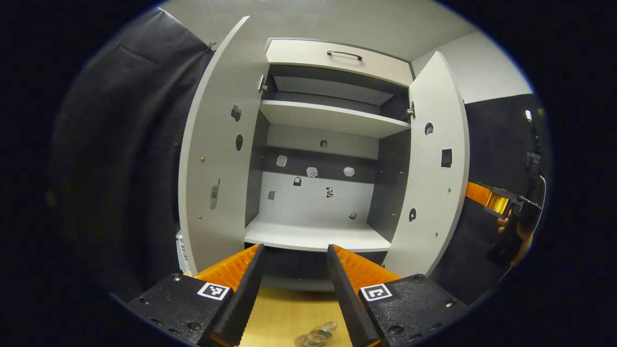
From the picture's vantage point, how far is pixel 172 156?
49.8 cm

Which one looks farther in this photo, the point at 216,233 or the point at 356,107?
the point at 356,107

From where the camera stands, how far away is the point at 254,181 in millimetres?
543

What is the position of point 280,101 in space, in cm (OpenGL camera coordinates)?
(-7.6, 23.1, -43.6)

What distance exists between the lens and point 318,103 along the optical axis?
2.191 feet

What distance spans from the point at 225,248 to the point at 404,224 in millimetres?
445

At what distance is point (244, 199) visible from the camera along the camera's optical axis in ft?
1.27

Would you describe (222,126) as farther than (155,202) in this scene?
No

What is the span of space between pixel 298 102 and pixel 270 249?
72.4 centimetres

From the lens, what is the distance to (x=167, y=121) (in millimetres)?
451

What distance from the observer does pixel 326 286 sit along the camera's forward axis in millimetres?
432

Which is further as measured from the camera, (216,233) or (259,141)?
(259,141)

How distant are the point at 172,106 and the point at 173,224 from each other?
1.806ft

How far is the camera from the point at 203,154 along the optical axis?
18.9 cm

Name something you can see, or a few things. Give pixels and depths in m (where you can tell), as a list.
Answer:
- cabinet (326,138): 0.670 m
- wooden table (278,318)
- small clear bottle (323,332)

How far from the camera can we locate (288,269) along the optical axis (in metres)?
0.52

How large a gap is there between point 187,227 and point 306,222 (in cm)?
51.2

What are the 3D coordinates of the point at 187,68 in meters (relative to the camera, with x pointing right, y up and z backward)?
(-0.497, 0.504, -0.434)
